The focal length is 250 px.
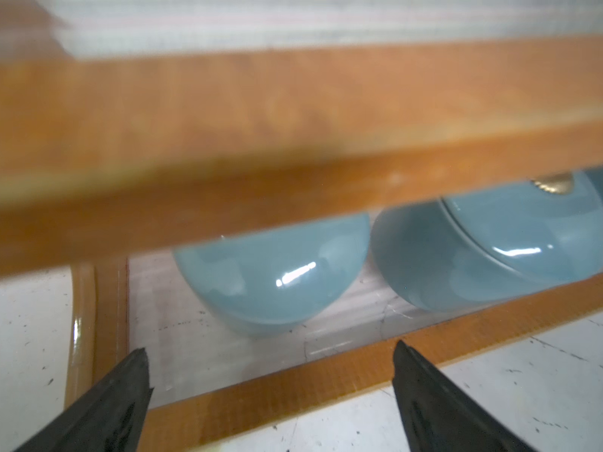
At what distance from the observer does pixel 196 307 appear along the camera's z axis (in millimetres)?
155

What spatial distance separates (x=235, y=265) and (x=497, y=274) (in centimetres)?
10.5

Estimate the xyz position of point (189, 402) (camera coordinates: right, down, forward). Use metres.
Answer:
(-0.055, 0.081, 0.121)

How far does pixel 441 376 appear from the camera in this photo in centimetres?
8.3

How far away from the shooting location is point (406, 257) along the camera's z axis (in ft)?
0.47

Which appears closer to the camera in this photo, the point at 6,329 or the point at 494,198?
the point at 494,198

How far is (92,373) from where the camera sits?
0.10 meters

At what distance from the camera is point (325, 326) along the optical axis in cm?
16.8

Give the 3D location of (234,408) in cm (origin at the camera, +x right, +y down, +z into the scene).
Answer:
(-3.3, 8.3, 12.3)

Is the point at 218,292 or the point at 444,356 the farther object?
the point at 444,356

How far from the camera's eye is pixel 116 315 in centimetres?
13.2

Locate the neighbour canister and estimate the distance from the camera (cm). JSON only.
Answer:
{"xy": [484, 255], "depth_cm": 10.9}

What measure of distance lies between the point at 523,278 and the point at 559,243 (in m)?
0.02

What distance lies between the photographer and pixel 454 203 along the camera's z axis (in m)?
0.11

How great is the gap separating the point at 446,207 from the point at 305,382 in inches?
4.12

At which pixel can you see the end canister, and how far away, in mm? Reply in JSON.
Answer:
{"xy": [269, 281], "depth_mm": 78}

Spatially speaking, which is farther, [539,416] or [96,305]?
[539,416]

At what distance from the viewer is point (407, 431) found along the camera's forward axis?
9.5 cm

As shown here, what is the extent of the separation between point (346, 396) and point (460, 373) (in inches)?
3.57
